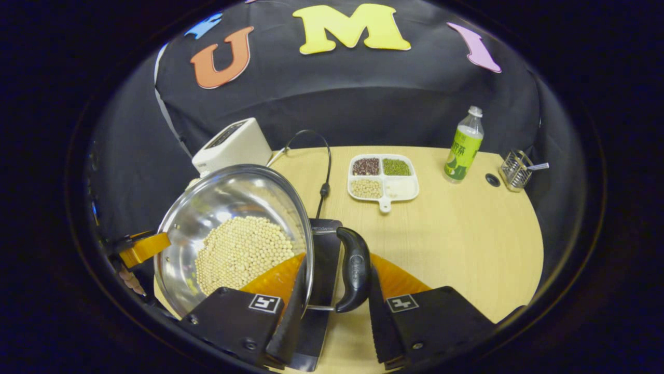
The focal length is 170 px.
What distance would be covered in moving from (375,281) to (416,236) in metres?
0.22

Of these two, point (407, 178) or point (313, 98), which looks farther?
point (313, 98)

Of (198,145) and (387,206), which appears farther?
(198,145)

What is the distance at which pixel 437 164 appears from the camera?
395mm

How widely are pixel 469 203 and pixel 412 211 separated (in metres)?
0.15

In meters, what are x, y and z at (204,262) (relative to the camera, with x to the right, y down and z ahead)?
(-0.207, 0.131, 0.187)

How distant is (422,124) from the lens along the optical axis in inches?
20.17

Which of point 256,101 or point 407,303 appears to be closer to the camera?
point 407,303

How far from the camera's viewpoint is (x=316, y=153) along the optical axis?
505 millimetres

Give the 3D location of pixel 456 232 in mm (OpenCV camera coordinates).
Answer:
(246, 94, 253)

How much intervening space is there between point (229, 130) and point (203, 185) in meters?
0.27

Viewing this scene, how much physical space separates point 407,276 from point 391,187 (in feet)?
0.92

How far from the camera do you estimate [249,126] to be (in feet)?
1.27

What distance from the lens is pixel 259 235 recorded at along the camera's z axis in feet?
0.70

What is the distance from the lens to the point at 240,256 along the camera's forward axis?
19.3 centimetres

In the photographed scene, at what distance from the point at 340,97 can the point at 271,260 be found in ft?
1.83

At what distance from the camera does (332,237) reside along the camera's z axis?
0.699ft

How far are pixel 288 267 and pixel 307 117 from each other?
577mm

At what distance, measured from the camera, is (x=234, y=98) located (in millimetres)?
442

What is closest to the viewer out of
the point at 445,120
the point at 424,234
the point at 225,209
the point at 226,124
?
the point at 225,209

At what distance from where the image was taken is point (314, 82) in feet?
1.45

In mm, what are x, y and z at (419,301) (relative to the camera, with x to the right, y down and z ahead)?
(44, 63, 57)

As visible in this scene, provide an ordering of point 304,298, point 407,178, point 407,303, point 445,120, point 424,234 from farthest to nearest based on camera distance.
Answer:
point 445,120 → point 407,178 → point 424,234 → point 304,298 → point 407,303
